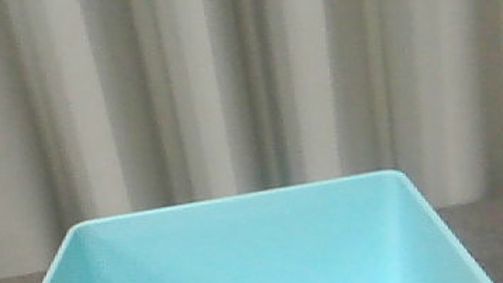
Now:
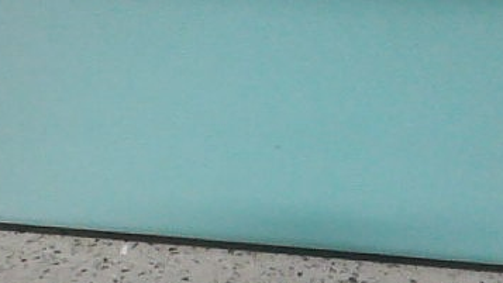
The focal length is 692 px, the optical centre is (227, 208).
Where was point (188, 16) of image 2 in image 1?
out of view
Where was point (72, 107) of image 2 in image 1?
out of view
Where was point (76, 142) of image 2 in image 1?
out of view
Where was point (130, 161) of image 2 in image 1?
out of view
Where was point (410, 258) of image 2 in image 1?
out of view
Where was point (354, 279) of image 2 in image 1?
out of view
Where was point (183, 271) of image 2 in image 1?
out of view
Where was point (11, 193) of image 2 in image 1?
out of view
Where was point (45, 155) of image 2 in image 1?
out of view
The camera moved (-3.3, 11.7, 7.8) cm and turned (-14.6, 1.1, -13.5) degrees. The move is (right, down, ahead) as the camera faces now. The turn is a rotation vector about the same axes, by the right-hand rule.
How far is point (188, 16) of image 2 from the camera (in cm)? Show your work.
Match in image 1: out of view, so can't triangulate
Estimated depth ≈ 16.7 cm
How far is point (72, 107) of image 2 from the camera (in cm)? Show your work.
Match in image 1: out of view, so can't triangulate
Estimated depth ≈ 18.7 cm
